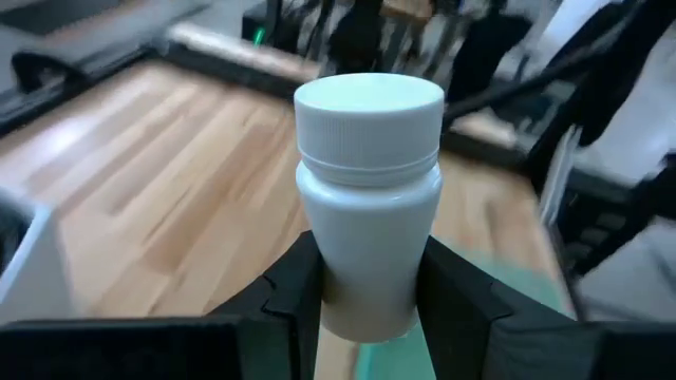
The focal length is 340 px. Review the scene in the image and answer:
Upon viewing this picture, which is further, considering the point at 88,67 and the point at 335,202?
the point at 88,67

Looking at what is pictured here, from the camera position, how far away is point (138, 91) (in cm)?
54.5

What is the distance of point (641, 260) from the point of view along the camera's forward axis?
6.744 ft

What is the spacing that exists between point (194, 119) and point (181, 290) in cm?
29.5

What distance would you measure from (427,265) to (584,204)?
690 mm

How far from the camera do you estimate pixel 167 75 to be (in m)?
0.599

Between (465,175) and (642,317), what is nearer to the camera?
(465,175)

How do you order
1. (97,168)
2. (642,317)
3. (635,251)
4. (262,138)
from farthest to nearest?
(635,251) → (642,317) → (262,138) → (97,168)

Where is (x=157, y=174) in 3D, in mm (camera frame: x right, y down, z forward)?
(-229, -23, 427)

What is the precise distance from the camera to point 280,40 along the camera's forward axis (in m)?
1.830

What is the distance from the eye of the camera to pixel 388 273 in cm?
8.6

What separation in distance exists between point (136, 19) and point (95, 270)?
121.10 inches

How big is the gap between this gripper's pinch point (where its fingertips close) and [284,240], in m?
0.301

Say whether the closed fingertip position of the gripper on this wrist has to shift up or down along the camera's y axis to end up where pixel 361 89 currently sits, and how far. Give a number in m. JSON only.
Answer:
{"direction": "up", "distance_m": 0.043}

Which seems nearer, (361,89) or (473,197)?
(361,89)

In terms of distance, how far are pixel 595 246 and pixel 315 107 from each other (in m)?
0.801

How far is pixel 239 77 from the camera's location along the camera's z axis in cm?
62.0

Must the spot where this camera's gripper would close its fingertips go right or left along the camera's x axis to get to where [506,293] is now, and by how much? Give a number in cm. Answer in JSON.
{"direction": "right", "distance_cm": 2.3}

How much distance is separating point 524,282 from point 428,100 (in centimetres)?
35.4

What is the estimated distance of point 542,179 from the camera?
59.9 cm

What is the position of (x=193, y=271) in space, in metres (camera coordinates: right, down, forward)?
(-0.148, 0.080, 0.344)

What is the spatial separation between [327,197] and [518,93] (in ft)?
1.849

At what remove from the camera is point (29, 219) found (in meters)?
0.196

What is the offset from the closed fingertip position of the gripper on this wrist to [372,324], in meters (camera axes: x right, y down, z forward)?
(-0.001, 0.017, -0.016)

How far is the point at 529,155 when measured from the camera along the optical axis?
611mm

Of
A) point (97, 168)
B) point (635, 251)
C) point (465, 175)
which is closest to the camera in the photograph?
point (97, 168)

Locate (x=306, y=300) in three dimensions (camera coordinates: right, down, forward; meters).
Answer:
(-0.007, 0.022, 0.072)
